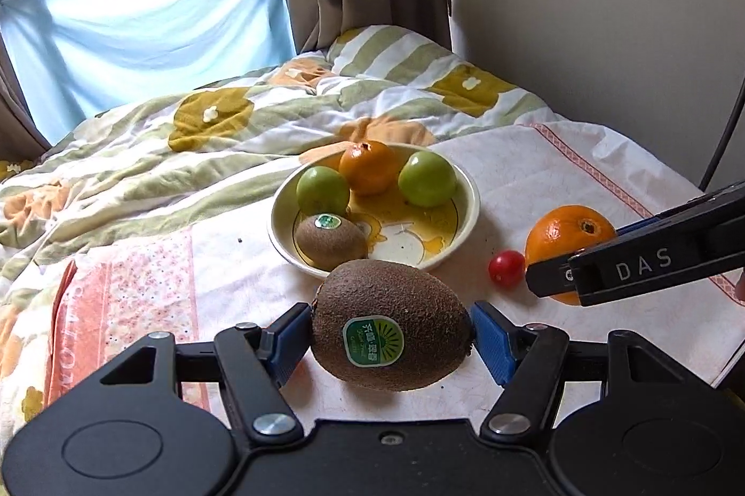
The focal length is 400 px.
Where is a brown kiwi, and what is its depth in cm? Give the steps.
Location: (390, 324)
Edges: (313, 317), (471, 335)
Apparent size = sqrt((471 - 313)**2 + (335 - 317)**2) = 159 px
Real size ~ 5.4 cm
Depth = focal length * real size / apparent size = 400 * 5.4 / 159 = 13.6 cm
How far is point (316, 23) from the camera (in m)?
1.275
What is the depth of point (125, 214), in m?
0.747
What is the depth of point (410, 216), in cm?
39.4
